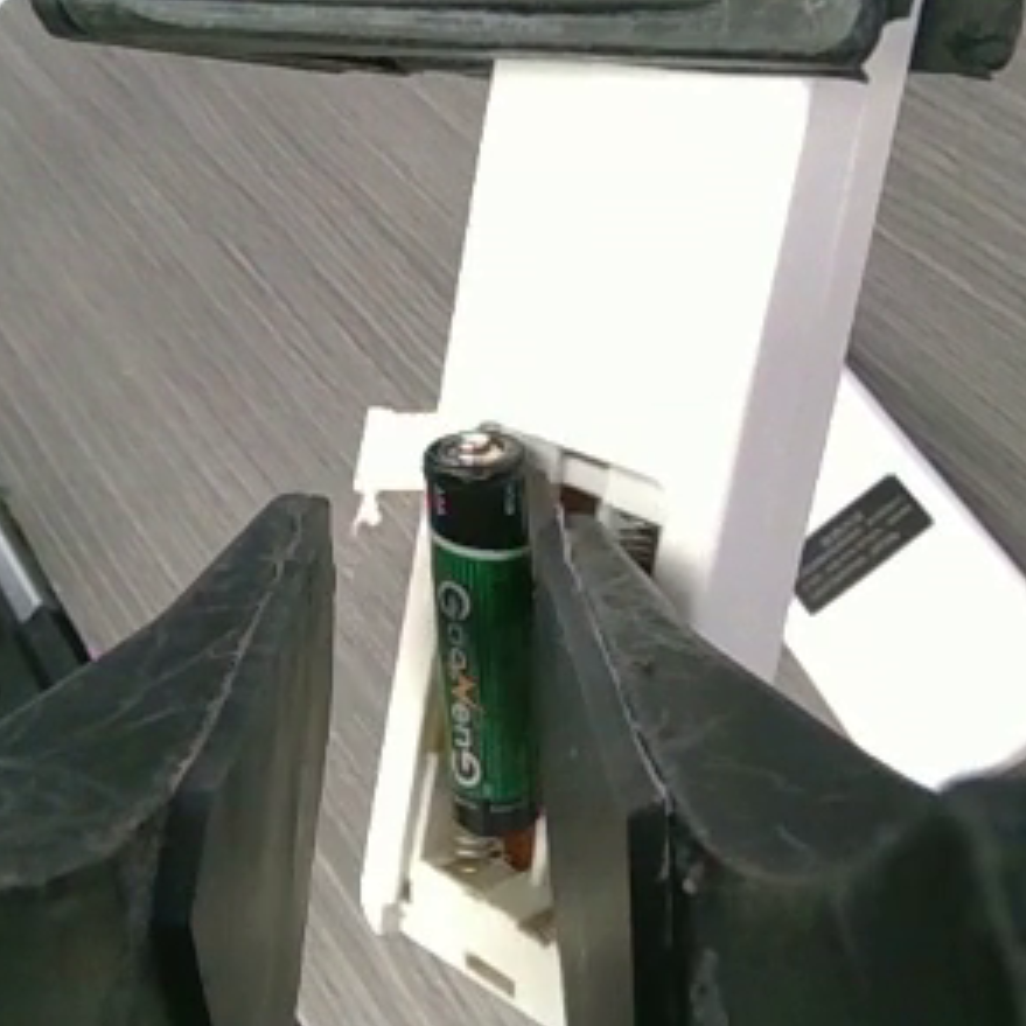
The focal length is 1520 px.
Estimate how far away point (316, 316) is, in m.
0.498
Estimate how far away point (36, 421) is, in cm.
53.7
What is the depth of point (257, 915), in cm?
10.1
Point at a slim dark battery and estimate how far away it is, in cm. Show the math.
Position in the image: (477, 456)
Edges: (474, 432), (488, 838)
Apparent span = √((488 − 474)² + (838 − 432)²) = 406 px
True span ≈ 4.3 cm
Depth = focal length × true span / apparent span = 1520 × 4.3 / 406 = 16.1 cm
